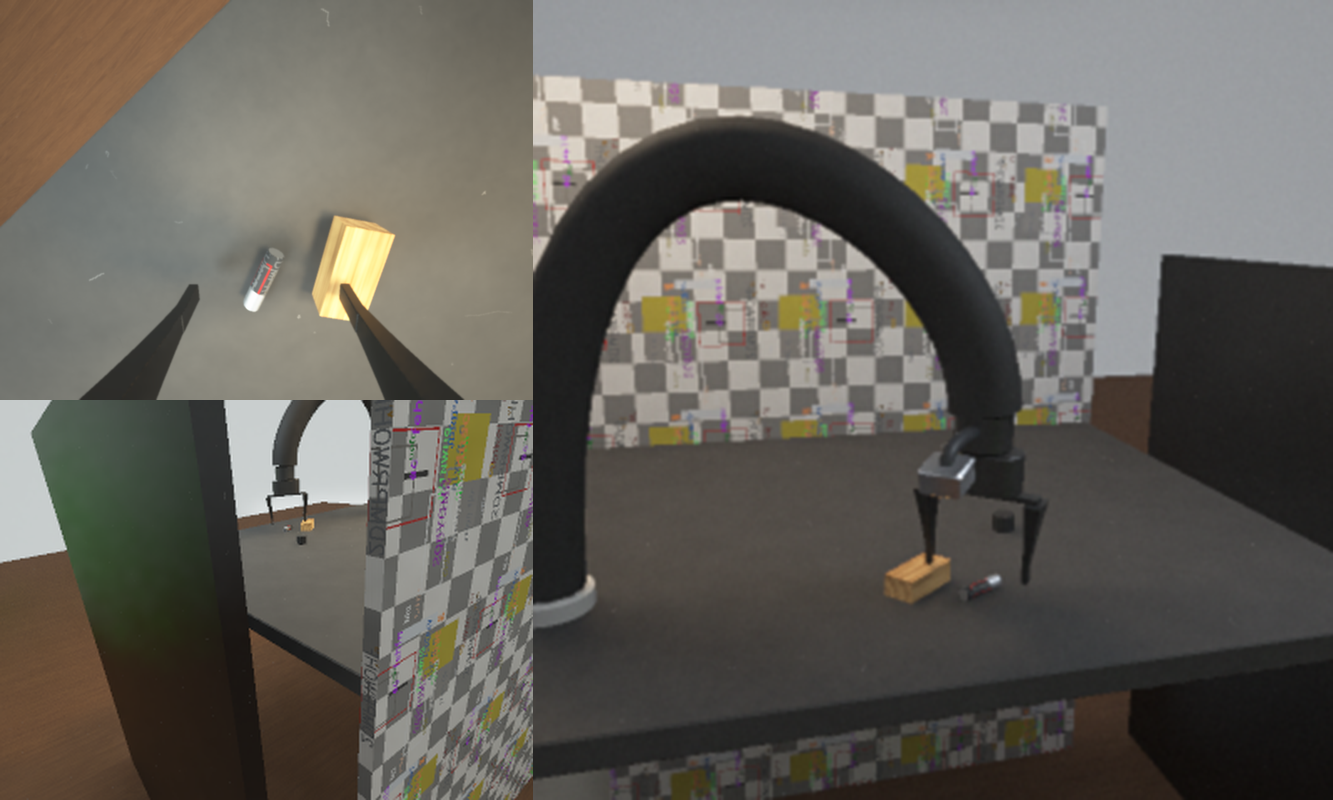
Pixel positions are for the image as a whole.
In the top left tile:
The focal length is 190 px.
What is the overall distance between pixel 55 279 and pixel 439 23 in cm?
33.6

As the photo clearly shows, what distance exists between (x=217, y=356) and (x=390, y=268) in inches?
6.83

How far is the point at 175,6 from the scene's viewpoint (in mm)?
714

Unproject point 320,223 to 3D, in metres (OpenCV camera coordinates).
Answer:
(0.042, 0.019, 0.151)

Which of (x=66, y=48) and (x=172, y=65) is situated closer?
(x=172, y=65)

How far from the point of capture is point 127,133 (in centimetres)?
13.4

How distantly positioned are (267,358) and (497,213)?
0.229m

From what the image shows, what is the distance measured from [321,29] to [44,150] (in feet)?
3.943

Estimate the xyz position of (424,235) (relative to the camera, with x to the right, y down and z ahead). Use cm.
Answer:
(12.7, 2.8, 15.5)

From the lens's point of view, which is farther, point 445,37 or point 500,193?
point 500,193

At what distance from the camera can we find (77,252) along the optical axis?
15.3 centimetres

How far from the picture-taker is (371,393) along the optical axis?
0.192 m

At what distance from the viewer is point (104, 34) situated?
730 millimetres

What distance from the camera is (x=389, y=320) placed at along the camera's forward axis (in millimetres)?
173

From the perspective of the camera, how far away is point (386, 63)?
0.127m

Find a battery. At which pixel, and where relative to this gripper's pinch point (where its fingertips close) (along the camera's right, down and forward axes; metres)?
[263, 278], offset (-0.004, -0.005, 0.010)

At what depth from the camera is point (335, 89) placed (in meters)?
0.130

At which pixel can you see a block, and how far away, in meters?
(351,263), 0.134 meters
